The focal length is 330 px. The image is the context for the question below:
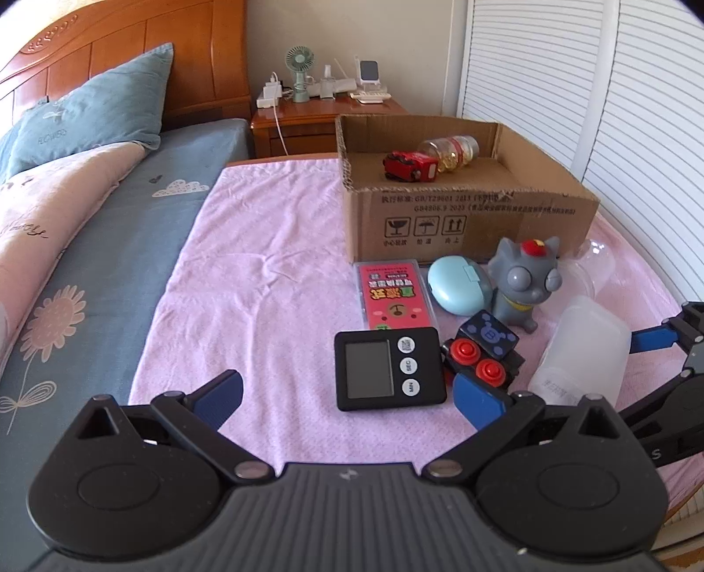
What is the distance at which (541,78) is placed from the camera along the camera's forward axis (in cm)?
64.8

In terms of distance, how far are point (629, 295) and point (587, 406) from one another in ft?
0.994

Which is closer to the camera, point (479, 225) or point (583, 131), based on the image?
point (479, 225)

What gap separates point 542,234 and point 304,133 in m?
0.796

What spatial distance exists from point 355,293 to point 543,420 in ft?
0.652

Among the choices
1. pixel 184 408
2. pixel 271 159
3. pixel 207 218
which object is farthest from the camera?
pixel 271 159

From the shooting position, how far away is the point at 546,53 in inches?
22.89

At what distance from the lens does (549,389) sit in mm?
167

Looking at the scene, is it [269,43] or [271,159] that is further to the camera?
[269,43]

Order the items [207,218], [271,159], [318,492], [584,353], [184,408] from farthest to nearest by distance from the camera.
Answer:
[271,159] > [207,218] > [584,353] > [184,408] > [318,492]

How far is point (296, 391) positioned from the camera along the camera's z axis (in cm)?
20.4

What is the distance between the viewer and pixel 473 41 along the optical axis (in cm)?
91.9

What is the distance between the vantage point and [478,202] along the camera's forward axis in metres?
0.241

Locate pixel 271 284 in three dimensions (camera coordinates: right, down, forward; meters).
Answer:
(-0.065, -0.009, 0.270)

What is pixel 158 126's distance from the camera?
2.500ft

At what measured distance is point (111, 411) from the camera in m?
0.071

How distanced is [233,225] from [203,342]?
0.157 metres

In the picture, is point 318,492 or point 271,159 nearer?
point 318,492

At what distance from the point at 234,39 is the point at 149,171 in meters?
0.544

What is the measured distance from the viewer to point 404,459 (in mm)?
172

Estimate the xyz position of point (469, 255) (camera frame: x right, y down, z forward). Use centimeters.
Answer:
(10.9, -3.6, 28.2)

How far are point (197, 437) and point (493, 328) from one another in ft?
0.621

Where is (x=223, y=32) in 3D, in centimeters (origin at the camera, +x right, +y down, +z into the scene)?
(-40.6, -85.4, 75.0)
